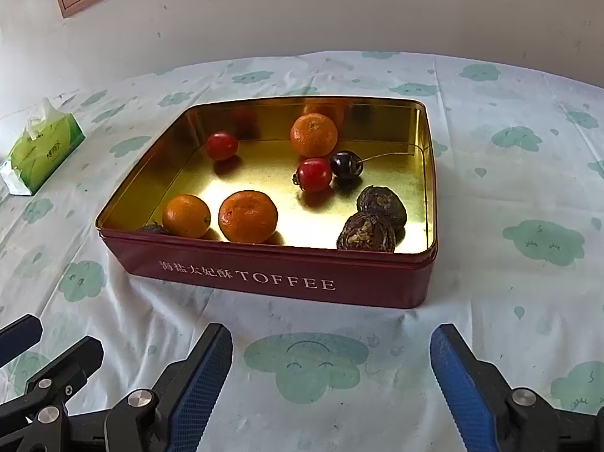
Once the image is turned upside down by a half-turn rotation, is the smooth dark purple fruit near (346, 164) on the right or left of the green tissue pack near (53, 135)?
left
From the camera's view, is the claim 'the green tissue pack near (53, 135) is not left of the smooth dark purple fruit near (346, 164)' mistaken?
yes
